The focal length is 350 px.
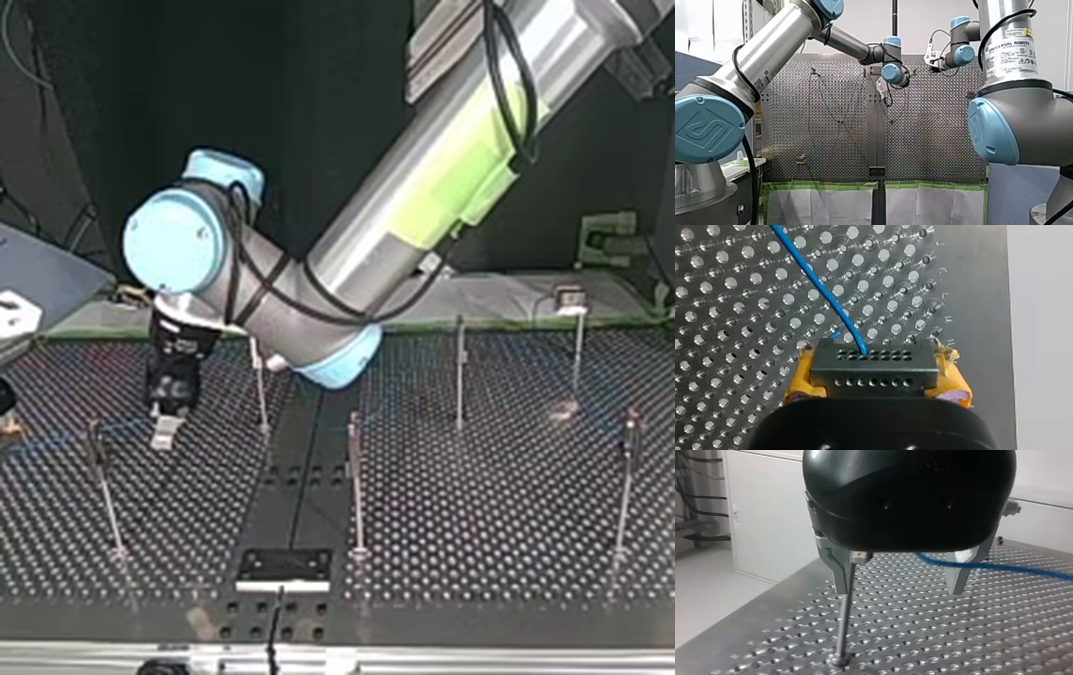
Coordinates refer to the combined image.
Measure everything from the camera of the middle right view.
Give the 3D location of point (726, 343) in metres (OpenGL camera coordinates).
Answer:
(-0.133, -0.005, -0.317)

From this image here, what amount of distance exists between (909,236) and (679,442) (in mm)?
302

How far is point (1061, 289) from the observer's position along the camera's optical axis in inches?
12.43

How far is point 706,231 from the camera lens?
0.285 m

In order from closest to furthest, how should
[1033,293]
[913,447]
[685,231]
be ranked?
[913,447] → [685,231] → [1033,293]

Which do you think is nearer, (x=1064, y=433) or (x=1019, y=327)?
(x=1019, y=327)

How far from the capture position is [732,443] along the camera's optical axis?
1.159 ft

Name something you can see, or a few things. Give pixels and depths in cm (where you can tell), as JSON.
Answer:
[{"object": "connector", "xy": [872, 366], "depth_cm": 12.0}, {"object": "blue cable", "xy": [812, 280]}]

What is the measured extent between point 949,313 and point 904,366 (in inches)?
7.81

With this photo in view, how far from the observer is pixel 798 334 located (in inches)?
12.39

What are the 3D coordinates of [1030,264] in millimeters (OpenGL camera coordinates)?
(137, 64, -307)

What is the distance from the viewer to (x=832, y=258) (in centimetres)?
29.2

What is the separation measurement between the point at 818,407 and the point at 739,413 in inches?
11.27

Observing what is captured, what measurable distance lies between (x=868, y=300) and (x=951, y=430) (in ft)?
0.758

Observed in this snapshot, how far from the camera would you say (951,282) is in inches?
11.73

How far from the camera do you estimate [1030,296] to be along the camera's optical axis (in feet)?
1.036

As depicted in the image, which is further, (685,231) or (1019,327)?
(1019,327)

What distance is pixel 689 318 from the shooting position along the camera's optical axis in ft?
1.025
